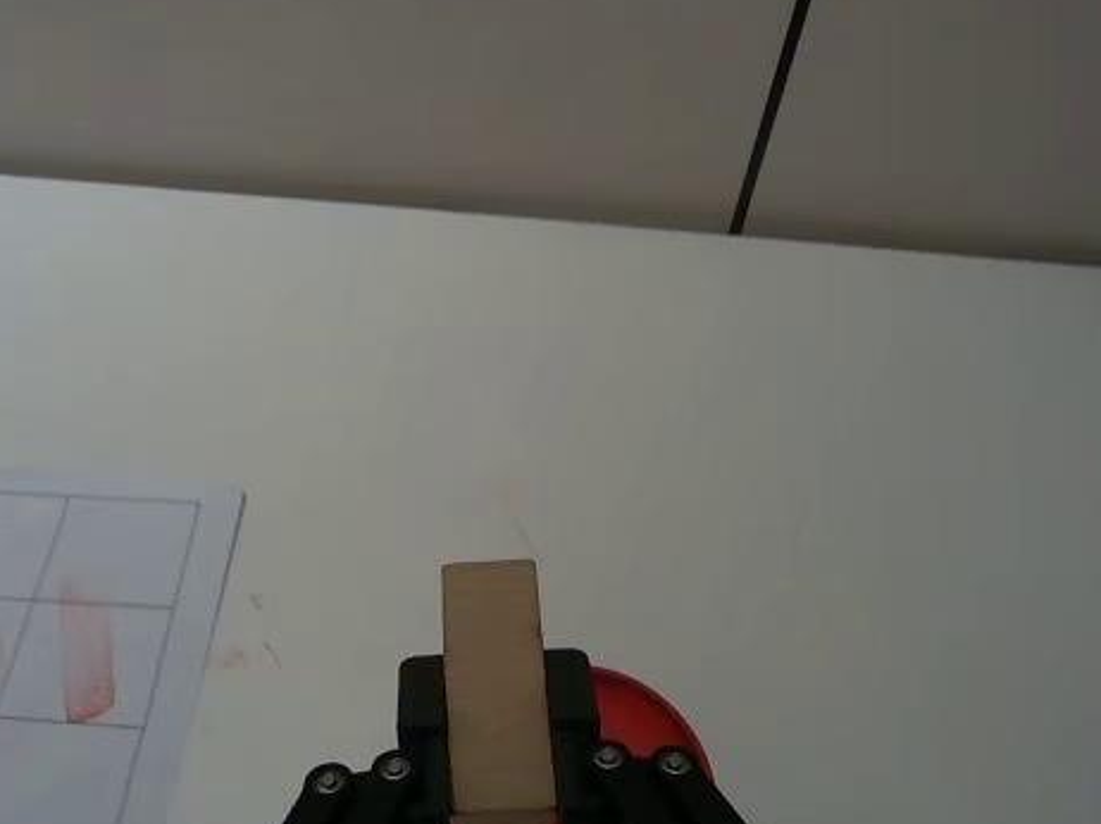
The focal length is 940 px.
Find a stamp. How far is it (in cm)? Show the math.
Position in the image: (496, 694)
Opposite edges: (447, 704), (547, 699)
Span in pixels = √((547 - 447)² + (704 - 699)²) = 100 px
True span ≈ 1.7 cm
Depth = focal length × true span / span in pixels = 940 × 1.7 / 100 = 16.0 cm
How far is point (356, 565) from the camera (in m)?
0.294
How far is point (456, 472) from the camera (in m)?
0.310
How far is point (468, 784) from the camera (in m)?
0.150
